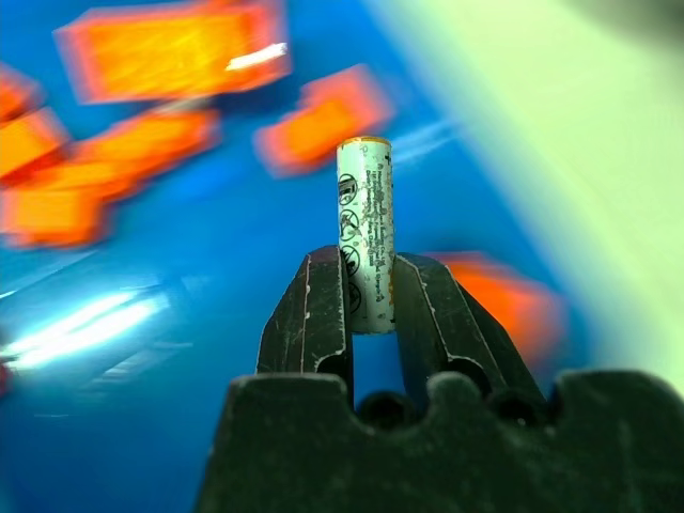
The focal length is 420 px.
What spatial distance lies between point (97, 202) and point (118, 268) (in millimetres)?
30

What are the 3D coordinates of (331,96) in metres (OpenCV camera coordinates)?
(-0.002, -0.075, 0.198)

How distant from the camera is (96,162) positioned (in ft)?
0.60

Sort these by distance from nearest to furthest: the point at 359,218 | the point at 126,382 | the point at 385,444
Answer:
the point at 385,444, the point at 359,218, the point at 126,382

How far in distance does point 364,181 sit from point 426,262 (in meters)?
0.03

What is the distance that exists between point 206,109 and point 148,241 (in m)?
0.07

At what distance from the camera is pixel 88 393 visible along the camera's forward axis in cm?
17.2

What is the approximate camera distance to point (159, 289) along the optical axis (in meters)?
0.18

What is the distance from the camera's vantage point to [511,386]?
63mm

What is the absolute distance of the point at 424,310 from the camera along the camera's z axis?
7.6 centimetres

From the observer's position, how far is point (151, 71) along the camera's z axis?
0.592 ft

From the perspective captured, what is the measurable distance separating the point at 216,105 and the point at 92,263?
0.09 metres

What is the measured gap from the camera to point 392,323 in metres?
0.10

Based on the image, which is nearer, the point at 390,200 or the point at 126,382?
the point at 390,200

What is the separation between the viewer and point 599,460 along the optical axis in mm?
50

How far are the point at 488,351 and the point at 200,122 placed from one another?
0.17 metres

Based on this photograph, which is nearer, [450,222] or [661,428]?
[661,428]

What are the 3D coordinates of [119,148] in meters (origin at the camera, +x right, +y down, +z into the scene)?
(-0.097, -0.048, 0.186)

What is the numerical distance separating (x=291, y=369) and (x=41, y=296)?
16.4cm

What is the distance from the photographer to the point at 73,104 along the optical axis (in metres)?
0.19

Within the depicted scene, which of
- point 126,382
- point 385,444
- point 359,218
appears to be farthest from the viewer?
point 126,382

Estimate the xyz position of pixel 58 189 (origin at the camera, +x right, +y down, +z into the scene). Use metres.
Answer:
(-0.119, -0.028, 0.179)
